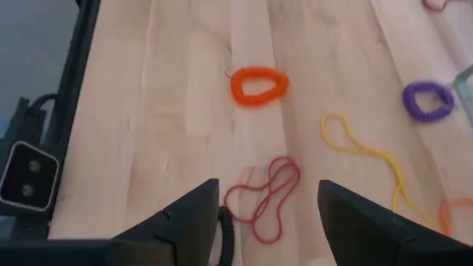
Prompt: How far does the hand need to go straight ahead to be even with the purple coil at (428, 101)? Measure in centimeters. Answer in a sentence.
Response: The fingertips would draw even with the purple coil at (428, 101) after a forward move of 17.7 cm.

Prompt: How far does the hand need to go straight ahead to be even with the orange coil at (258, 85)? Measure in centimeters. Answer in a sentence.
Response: The fingertips would draw even with the orange coil at (258, 85) after a forward move of 17.5 cm.

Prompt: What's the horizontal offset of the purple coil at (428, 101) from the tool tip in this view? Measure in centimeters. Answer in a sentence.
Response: Compared with the fingertips, the purple coil at (428, 101) sits off to the side by 18.1 cm right.

